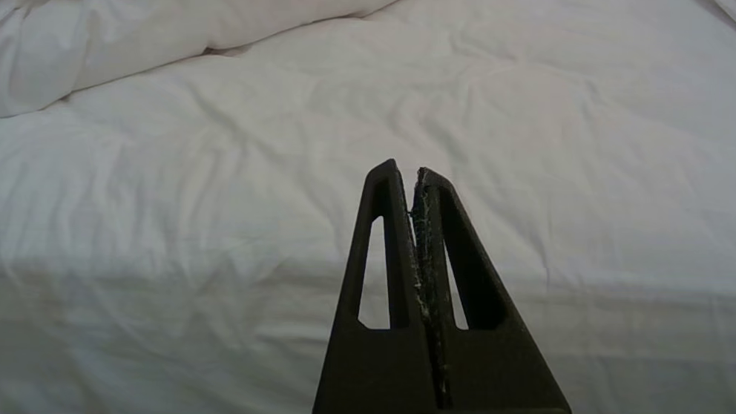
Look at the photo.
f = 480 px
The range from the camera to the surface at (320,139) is 430 mm.
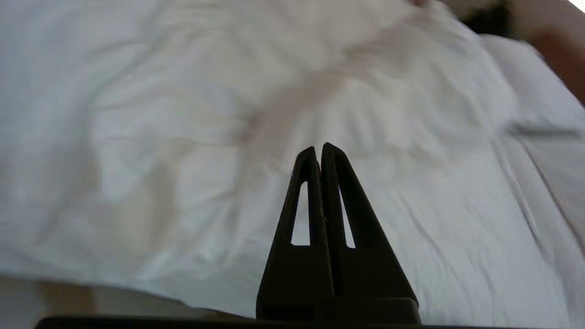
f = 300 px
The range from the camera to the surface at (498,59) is 1438 mm.
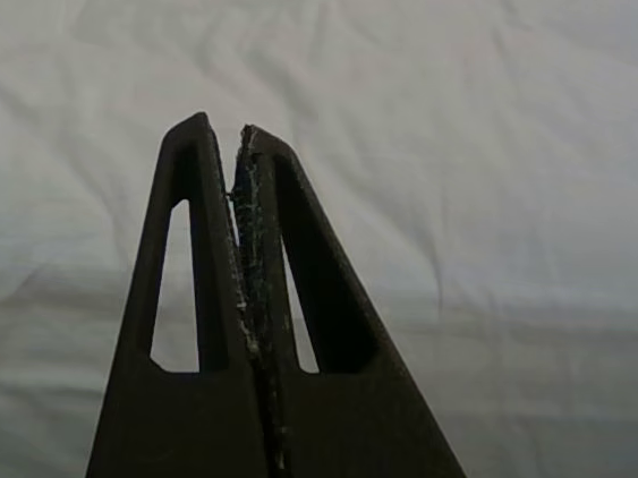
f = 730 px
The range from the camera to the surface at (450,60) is 457 mm.
